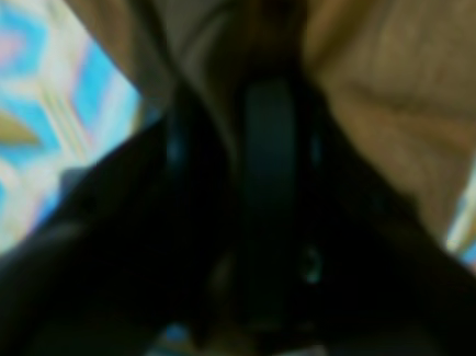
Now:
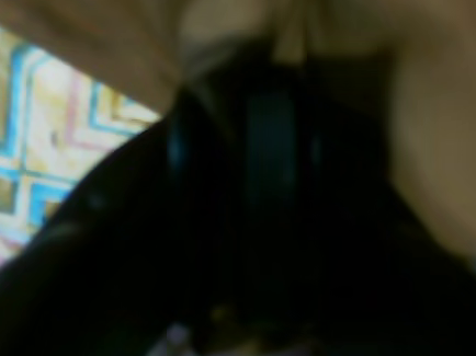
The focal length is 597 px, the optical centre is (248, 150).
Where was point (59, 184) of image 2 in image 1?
hidden
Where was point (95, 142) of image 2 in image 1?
hidden
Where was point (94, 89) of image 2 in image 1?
hidden
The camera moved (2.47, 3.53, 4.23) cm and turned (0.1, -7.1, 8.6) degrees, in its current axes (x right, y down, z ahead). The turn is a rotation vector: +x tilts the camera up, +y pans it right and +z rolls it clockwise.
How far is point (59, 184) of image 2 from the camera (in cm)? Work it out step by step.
In image 1: hidden, so can't triangulate
Depth ≈ 11.0 cm
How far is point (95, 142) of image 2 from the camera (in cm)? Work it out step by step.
In image 1: hidden, so can't triangulate
Depth ≈ 10.7 cm
